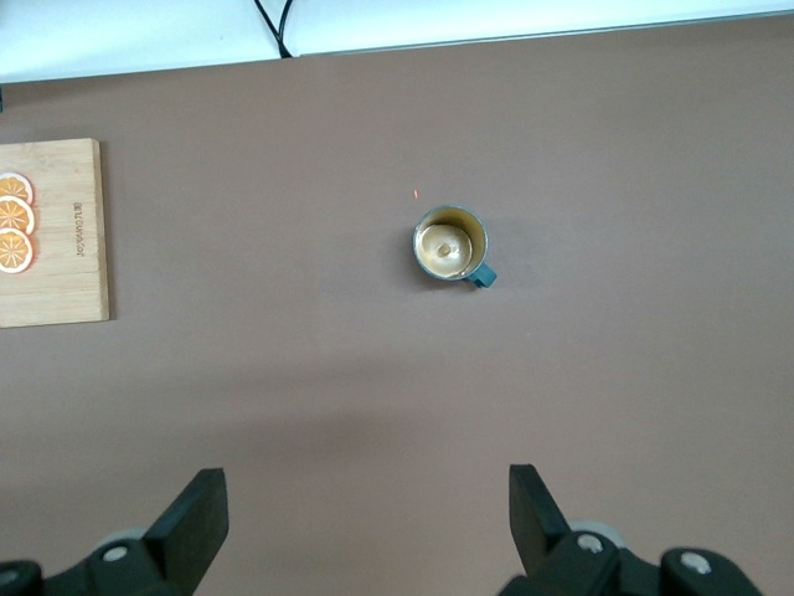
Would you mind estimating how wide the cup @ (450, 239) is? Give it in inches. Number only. 3.5
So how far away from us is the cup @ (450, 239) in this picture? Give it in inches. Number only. 24.2
